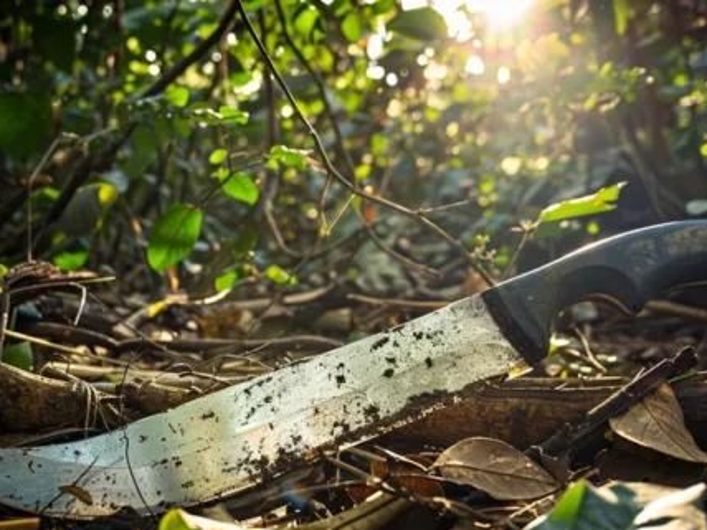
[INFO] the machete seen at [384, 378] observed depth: 42.1cm
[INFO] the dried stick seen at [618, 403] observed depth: 39.7cm
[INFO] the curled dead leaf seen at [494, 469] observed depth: 37.4cm
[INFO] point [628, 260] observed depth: 42.8cm
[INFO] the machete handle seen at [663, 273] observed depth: 42.9cm
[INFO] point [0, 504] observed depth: 38.9cm
